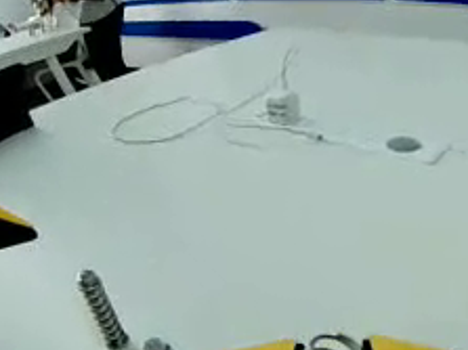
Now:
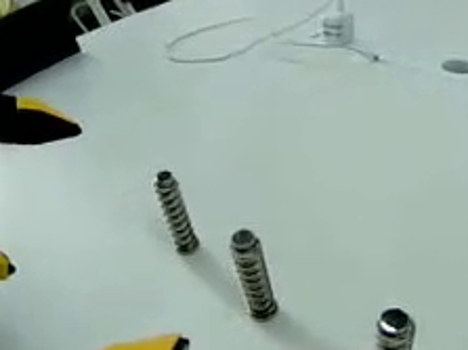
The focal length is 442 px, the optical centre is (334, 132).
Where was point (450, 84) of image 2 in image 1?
[396, 163]
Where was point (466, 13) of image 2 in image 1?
[418, 84]
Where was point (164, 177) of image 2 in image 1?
[88, 275]
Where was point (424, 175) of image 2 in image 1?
[362, 266]
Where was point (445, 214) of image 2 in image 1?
[381, 309]
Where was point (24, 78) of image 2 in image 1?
out of view
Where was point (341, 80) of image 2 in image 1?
[283, 164]
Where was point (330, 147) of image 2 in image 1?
[266, 238]
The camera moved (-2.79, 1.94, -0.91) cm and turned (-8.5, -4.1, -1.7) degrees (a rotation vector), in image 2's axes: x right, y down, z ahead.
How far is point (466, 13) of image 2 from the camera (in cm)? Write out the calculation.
Match in image 1: (418, 84)
Lens distortion: too large to triangulate
Depth by eye ≈ 68.8 cm
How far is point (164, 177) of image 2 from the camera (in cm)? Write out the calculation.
Match in image 1: (88, 275)
Lens distortion: too large to triangulate
Depth by eye ≈ 24.6 cm
